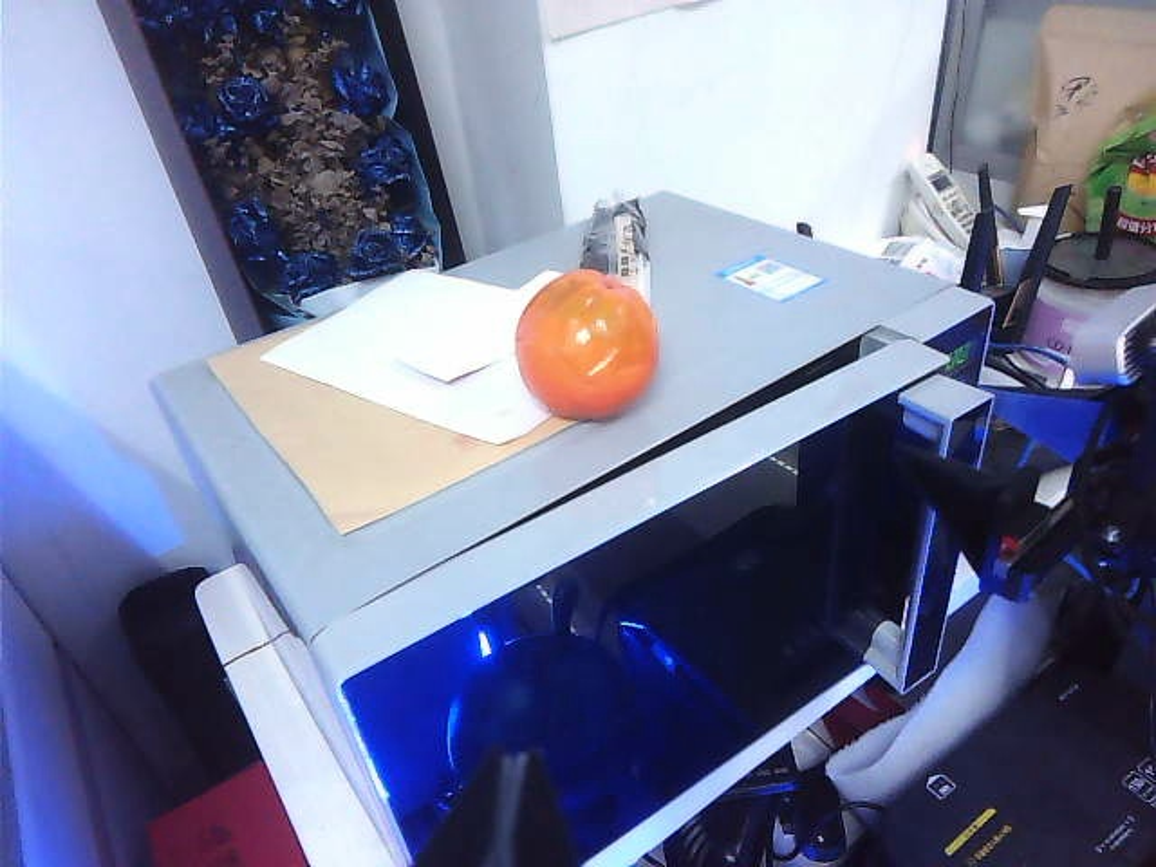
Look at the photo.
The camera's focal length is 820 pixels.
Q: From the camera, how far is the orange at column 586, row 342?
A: 40.5 cm
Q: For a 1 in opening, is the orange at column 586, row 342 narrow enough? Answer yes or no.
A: no
